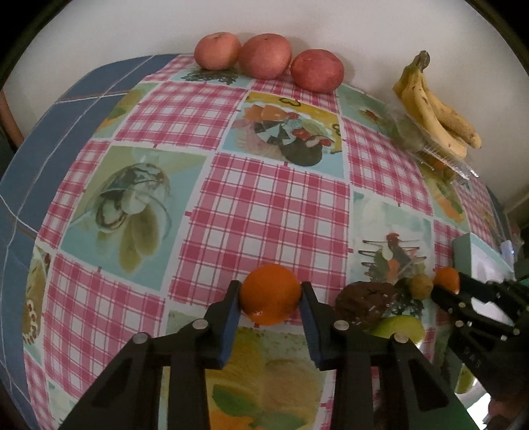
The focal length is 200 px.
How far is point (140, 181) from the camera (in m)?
0.142
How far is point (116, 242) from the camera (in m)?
0.121
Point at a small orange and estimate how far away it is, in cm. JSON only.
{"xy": [270, 291], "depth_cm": 9.5}
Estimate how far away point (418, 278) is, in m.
0.140
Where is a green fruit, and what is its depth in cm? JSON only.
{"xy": [405, 324], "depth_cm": 10.4}
